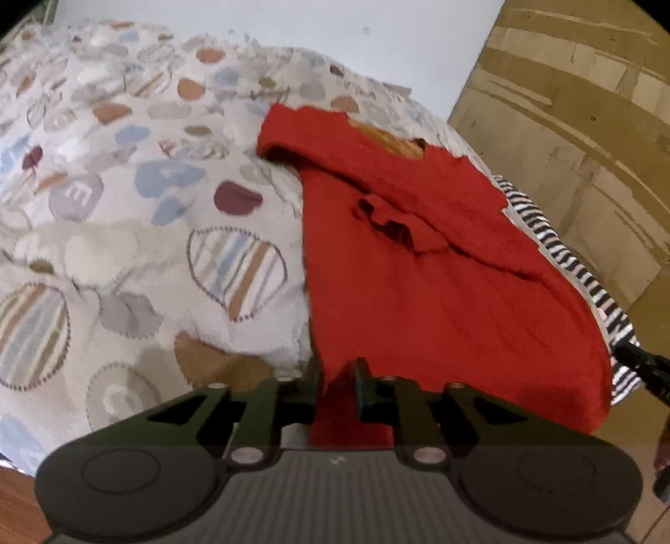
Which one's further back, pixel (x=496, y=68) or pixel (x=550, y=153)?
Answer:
Pixel (x=496, y=68)
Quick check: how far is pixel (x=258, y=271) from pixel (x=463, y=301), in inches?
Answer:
Approximately 6.6 in
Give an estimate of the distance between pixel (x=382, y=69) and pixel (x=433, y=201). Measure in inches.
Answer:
Approximately 53.1 in
